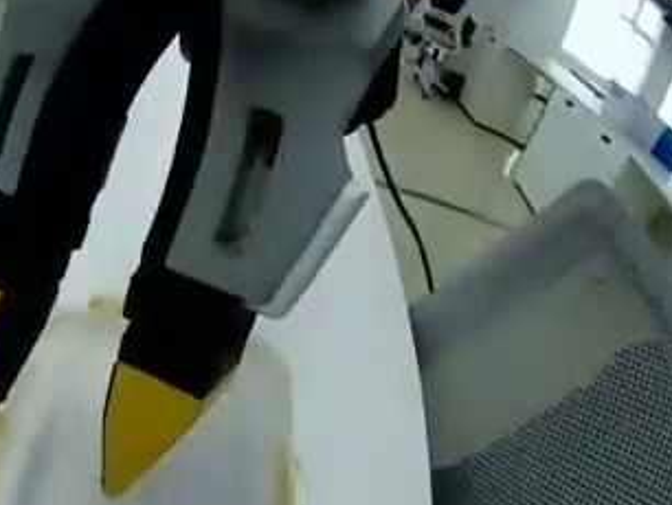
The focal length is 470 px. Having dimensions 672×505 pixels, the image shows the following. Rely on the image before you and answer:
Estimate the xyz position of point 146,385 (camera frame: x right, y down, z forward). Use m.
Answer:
(-0.039, 0.027, 0.087)

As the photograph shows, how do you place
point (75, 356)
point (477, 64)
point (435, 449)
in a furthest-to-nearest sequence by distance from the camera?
point (477, 64), point (435, 449), point (75, 356)

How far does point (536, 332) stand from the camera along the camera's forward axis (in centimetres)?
28.8

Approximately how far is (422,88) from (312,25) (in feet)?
12.150

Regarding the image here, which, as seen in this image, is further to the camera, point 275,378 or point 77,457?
point 275,378

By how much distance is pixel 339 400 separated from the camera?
0.265 metres

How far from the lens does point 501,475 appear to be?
0.259m

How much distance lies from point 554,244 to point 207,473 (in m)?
0.255

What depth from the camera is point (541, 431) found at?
0.255 m

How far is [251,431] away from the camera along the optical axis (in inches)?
9.03

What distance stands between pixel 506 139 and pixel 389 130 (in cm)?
133.1

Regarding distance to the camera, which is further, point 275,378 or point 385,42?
point 275,378

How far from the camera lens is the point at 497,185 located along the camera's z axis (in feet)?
8.997

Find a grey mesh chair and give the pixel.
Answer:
(589, 462)

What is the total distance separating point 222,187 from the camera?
81mm

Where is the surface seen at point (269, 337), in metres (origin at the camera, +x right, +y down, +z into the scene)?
(-0.041, 0.052, 0.280)

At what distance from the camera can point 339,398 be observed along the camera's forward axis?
0.873 feet

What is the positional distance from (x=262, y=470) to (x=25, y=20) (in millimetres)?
218
